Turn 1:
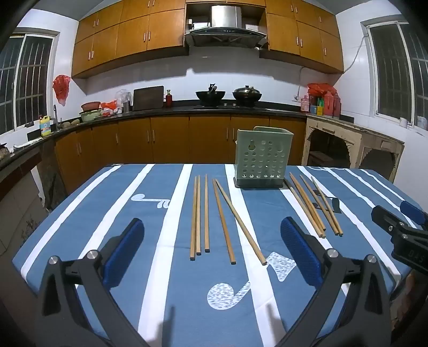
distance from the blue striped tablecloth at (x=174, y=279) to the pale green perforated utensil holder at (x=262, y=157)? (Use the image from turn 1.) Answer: 309 mm
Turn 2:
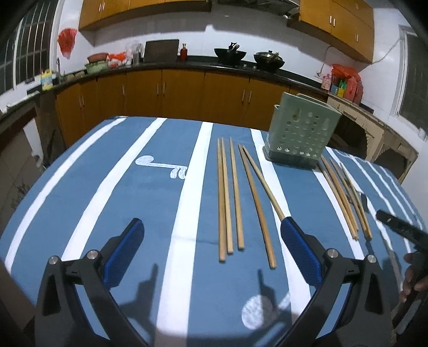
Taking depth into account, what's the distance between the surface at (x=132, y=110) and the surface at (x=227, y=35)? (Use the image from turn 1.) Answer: 1460 mm
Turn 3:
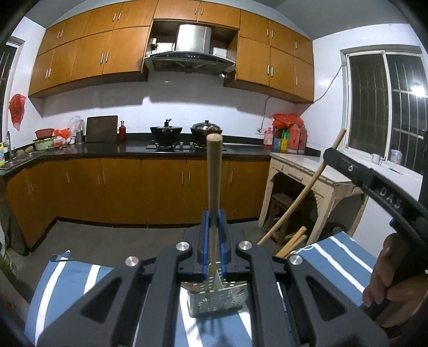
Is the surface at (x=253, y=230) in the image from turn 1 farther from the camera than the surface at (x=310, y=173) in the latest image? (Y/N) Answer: N
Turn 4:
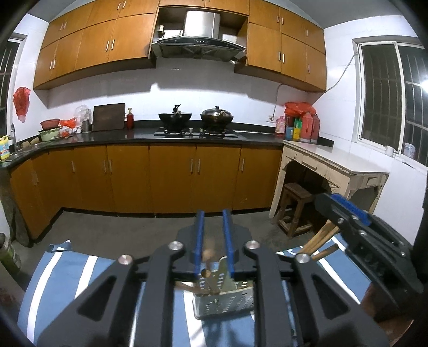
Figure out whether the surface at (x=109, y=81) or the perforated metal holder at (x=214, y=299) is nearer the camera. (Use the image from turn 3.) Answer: The perforated metal holder at (x=214, y=299)
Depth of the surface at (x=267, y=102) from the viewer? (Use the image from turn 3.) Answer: 1930 mm
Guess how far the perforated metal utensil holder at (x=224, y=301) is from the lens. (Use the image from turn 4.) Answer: 195 mm
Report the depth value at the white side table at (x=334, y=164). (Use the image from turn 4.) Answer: 792 mm
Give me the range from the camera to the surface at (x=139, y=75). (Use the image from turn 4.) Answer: 1430 mm
